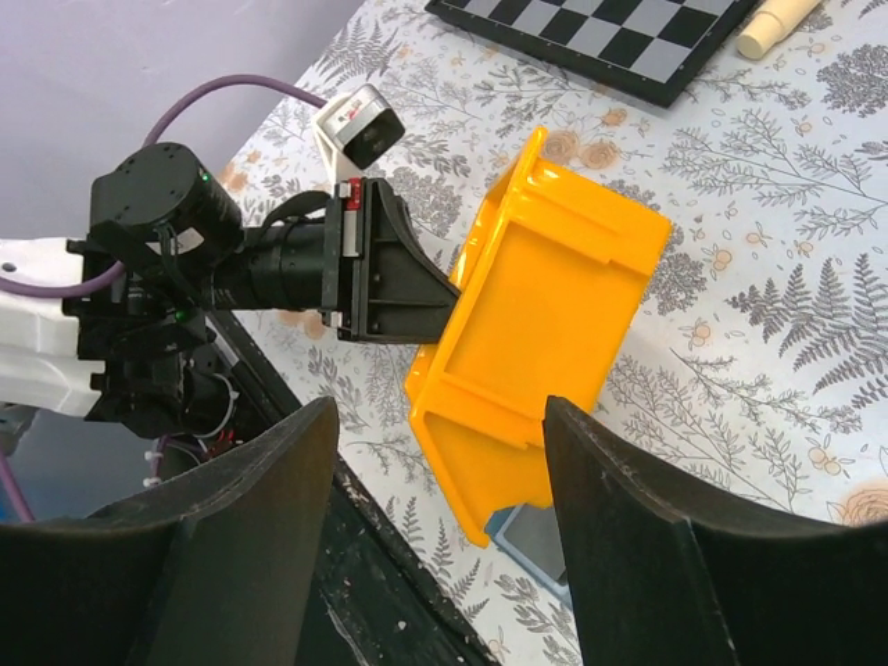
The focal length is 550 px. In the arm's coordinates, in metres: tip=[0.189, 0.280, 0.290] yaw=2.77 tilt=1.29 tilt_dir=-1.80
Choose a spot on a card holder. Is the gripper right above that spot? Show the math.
Card holder: at (534, 533)
Where the gripper would land: (610, 504)
Offset right in the picture ≈ -0.053 m
Offset up in the picture ≈ -0.018 m
Picture right, in the arm's axes = (cos(yaw), sin(yaw)) = (cos(2.77), sin(2.77)) = (-0.932, 0.363)
Picture up, in the arm's axes = (-sin(yaw), cos(yaw)) = (-0.363, -0.932)
Move = offset right * picture right + offset up * picture up = -0.053 * (-0.932, 0.363) + (-0.018) * (-0.363, -0.932) = (0.056, -0.002) m
Target = tip + move = (0.189, 0.280) + (0.056, -0.002) = (0.245, 0.278) m
Distance to move = sqrt(0.056^2 + (-0.002)^2) = 0.056 m
Lined up (within 0.02 m)? 0.056 >= 0.02, so no
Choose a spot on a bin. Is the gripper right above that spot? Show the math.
Bin: at (541, 335)
Where the gripper would land: (610, 504)
Offset right in the picture ≈ 0.007 m, ignoring height (the point only appears left of the landing spot because of the viewpoint)
Offset up in the picture ≈ 0.055 m
Picture right, in the arm's axes = (cos(yaw), sin(yaw)) = (cos(2.77), sin(2.77)) = (-0.932, 0.363)
Picture up, in the arm's axes = (-sin(yaw), cos(yaw)) = (-0.363, -0.932)
Move = offset right * picture right + offset up * picture up = 0.007 * (-0.932, 0.363) + 0.055 * (-0.363, -0.932) = (-0.026, -0.049) m
Target = tip + move = (0.189, 0.280) + (-0.026, -0.049) = (0.163, 0.231) m
Distance to move = sqrt((-0.026)^2 + (-0.049)^2) = 0.055 m
Lined up (within 0.02 m)? 0.055 >= 0.02, so no
